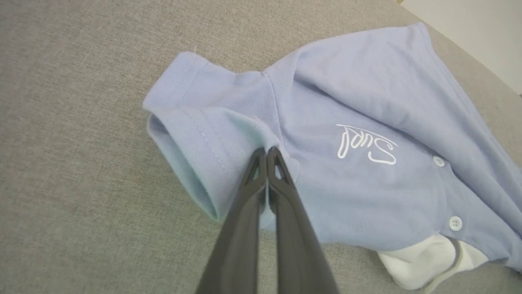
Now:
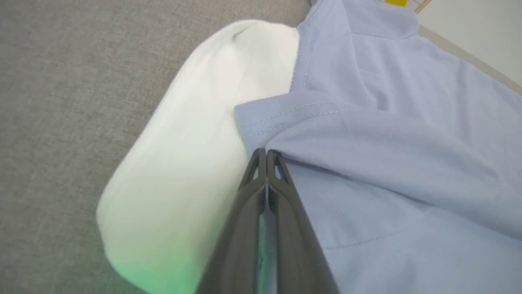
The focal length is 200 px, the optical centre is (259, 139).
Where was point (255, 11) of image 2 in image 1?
out of view
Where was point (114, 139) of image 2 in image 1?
[133, 18]
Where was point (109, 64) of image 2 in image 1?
out of view
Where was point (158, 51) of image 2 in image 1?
out of view
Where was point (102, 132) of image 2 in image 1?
[126, 14]
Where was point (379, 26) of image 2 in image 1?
out of view
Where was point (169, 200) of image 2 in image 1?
[167, 58]
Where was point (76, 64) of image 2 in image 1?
out of view
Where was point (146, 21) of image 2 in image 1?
out of view
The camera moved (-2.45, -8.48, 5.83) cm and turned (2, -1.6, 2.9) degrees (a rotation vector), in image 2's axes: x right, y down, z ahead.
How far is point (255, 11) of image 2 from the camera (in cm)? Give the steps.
Match in image 1: out of view, so can't triangulate
Depth ≈ 16.1 cm
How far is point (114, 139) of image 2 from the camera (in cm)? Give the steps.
Match in image 1: (133, 18)
Lens distortion: small
Corrected for the turn = (133, 18) rotated by (-2, 1.6, -2.9) degrees = (137, 35)
Parallax in y = 35 - 139 = -104 px
Pixels from centre = 35 - 139 = -104 px
Depth = (focal length * move down - pixels from centre * move ahead) / parallax = (200 * (-8.48) - (-104) * 5.83) / (-104) = (-1696 - (-606.32)) / (-104) = -1089.68 / (-104) = 10.5 cm
